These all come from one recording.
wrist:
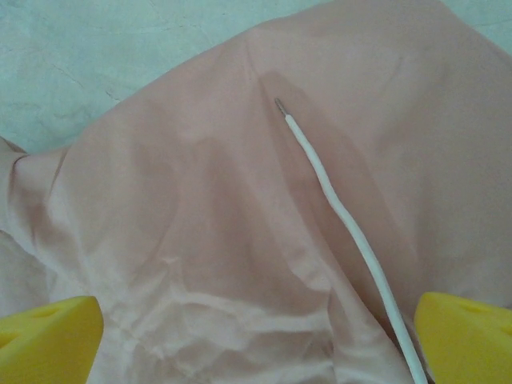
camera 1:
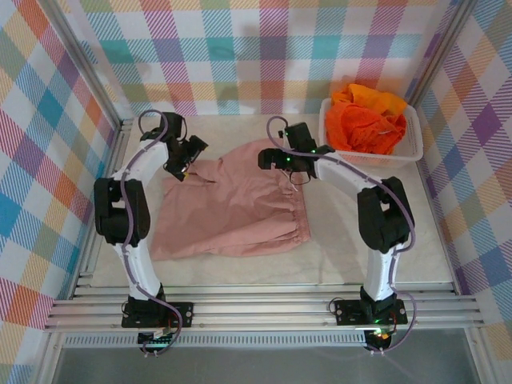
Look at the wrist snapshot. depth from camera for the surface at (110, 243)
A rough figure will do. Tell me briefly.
Maybe 202 millimetres.
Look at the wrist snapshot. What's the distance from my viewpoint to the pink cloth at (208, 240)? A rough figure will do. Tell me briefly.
Roughly 192 millimetres.
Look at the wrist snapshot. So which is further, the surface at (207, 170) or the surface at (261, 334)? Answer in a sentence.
I'd go with the surface at (207, 170).
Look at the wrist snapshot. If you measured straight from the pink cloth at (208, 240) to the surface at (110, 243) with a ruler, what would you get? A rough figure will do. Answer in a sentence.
That's roughly 66 millimetres.
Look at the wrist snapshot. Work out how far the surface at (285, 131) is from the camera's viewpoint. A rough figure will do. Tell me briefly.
Somewhere near 199 millimetres.
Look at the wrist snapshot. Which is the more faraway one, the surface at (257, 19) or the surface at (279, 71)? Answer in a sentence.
That's the surface at (257, 19).
